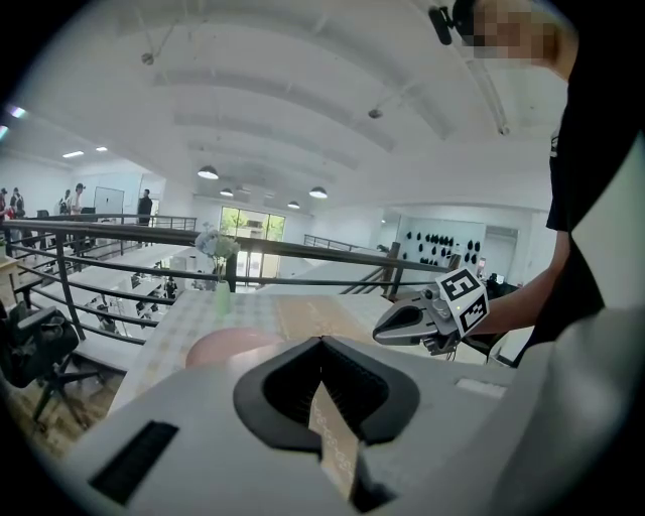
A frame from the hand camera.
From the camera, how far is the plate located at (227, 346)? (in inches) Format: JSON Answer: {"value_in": 13}
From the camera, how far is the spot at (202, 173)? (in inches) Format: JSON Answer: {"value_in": 114}
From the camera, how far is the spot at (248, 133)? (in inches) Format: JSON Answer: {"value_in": 114}
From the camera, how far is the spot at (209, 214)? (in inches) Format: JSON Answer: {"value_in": 198}
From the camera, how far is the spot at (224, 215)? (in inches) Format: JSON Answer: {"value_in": 208}
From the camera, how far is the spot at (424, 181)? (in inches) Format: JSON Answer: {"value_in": 104}
